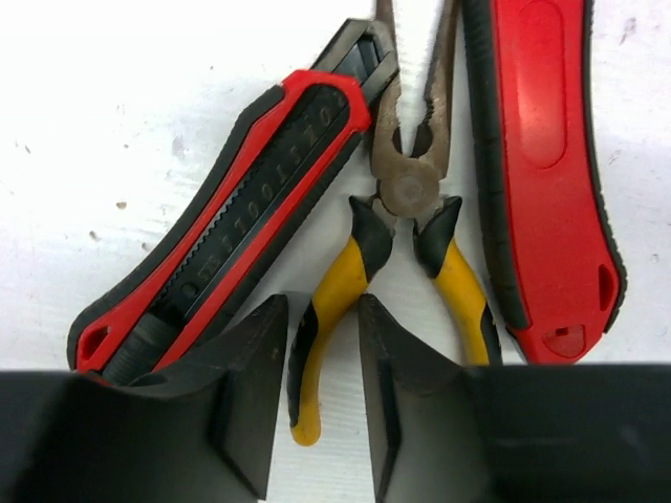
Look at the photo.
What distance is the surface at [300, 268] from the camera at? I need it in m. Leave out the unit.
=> 0.145
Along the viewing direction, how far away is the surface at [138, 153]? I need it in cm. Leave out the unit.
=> 13.1
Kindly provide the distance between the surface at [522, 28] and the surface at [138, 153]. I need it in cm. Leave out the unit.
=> 11.9
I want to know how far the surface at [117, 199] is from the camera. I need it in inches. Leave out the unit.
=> 5.3
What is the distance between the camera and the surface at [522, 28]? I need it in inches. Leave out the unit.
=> 4.2
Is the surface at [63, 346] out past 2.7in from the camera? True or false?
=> true
